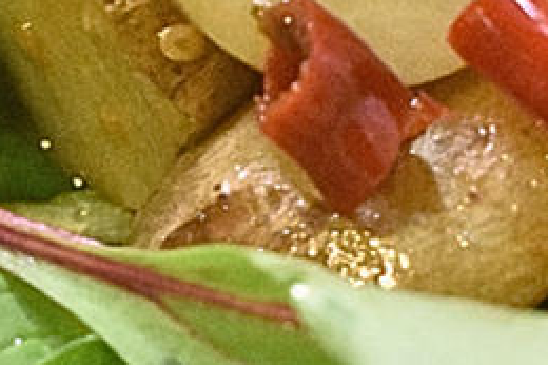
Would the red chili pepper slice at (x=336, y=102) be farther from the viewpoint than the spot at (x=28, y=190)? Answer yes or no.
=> No
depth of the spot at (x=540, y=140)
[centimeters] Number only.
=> 21.2
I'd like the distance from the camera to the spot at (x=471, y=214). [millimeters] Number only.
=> 210
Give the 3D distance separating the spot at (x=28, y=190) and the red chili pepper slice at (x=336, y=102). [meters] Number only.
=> 0.049
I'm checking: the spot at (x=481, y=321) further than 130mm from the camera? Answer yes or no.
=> Yes
